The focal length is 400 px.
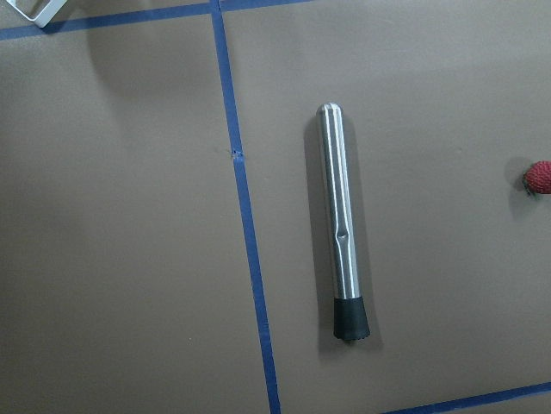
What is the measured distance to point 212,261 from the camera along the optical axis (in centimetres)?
36.3

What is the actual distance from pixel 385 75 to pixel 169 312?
11.54 inches

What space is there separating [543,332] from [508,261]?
78mm

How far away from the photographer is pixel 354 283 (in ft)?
1.150

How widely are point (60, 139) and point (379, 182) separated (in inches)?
11.37

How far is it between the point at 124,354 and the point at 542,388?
1.302 feet

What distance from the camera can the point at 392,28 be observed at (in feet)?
1.215

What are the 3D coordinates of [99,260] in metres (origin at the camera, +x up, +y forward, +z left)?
(-0.045, 0.357, 0.157)

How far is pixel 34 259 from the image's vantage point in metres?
0.353

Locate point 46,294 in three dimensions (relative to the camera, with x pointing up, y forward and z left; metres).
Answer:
(-0.075, 0.354, 0.203)

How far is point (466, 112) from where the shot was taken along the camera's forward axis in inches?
14.78

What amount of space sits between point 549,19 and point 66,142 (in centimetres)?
46.4

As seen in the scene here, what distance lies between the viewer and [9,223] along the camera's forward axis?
13.83 inches

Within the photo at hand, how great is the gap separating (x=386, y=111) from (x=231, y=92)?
144 millimetres

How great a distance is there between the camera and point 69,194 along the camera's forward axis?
0.354 meters

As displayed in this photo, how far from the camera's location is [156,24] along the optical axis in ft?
1.171

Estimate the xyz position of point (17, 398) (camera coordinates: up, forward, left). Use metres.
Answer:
(-0.168, 0.354, 0.230)

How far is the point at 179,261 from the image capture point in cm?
36.1
